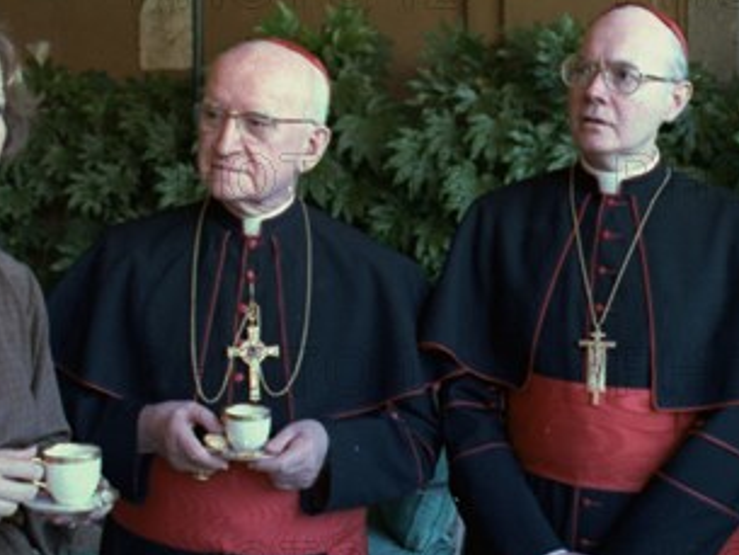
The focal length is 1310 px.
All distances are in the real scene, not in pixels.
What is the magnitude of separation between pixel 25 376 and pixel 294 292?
0.75 metres

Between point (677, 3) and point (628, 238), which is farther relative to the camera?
point (677, 3)

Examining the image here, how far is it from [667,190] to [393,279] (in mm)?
605

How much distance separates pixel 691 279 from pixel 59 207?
560 centimetres

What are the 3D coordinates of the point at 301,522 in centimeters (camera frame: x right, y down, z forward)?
(-13, 48, 261)

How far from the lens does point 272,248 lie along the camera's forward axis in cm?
275

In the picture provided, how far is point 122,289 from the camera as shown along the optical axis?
278 centimetres

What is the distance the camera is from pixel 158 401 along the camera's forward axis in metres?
2.69

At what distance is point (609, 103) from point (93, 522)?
1.29 meters

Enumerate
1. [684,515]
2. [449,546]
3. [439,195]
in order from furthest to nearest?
1. [439,195]
2. [449,546]
3. [684,515]

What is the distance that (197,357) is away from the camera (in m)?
2.69

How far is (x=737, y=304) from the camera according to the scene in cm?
264

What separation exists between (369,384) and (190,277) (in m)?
0.44

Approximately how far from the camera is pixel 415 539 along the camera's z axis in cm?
427

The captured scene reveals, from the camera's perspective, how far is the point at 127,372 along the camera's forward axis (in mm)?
2745

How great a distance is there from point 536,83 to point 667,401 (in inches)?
131

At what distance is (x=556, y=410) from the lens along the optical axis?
263 centimetres

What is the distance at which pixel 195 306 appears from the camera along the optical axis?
272 cm

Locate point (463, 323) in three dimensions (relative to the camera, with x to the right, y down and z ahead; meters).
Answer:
(0.20, 0.10, 2.76)

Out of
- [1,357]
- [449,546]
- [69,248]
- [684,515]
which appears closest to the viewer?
[1,357]

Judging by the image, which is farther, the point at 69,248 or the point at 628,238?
the point at 69,248

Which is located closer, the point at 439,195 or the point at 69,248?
the point at 439,195

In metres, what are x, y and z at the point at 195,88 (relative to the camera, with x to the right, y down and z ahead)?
(-0.81, -0.88, 6.07)
